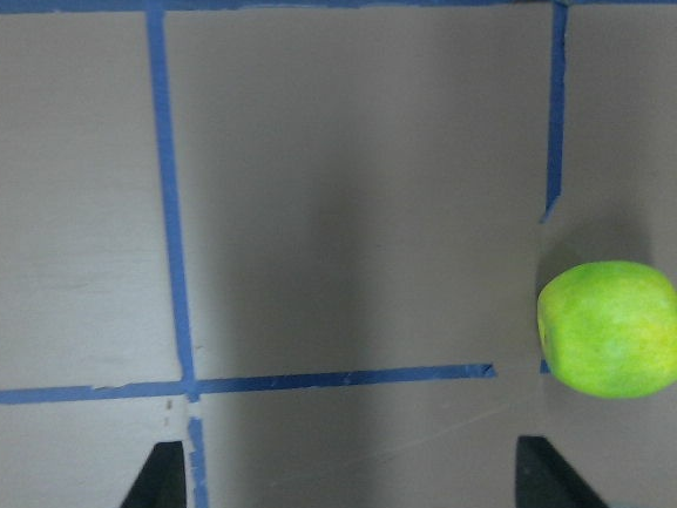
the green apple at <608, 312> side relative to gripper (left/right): right
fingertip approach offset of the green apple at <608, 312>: 15.6 cm
